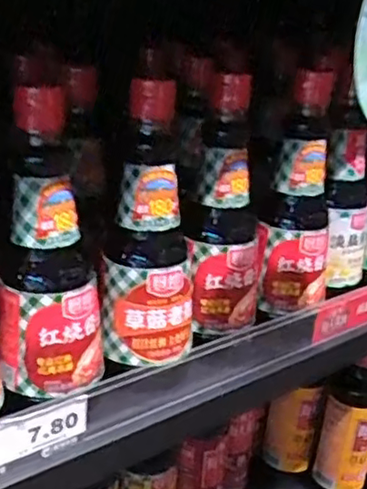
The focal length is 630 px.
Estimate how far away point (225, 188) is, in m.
0.458
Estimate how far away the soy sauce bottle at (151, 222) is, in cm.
44.7
